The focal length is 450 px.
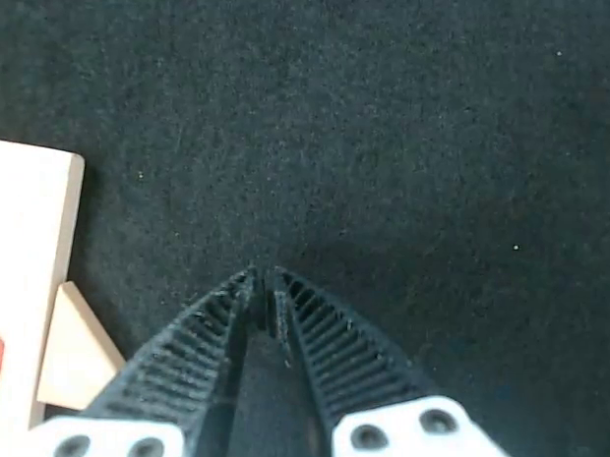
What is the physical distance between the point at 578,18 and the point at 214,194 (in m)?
0.128

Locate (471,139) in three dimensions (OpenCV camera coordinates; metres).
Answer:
(0.052, -0.028, 0.141)

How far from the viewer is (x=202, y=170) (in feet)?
0.454

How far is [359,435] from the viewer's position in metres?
0.077

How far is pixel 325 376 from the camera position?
0.090 meters

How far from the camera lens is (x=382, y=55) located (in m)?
0.140

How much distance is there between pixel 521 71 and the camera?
141 mm

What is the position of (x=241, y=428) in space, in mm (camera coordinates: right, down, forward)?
(-19, 61, 138)

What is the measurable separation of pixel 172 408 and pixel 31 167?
0.090 m

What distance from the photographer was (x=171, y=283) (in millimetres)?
138

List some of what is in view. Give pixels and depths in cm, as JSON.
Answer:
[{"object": "tan triangle", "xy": [76, 351], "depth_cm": 13.2}]

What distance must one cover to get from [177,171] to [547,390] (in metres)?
0.134

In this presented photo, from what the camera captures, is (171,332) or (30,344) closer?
(171,332)

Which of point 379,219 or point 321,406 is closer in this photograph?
point 321,406

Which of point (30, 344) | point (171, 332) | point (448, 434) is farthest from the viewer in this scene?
point (30, 344)

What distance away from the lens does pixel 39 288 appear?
0.430ft

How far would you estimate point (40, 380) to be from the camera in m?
0.132

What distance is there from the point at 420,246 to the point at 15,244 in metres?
0.122
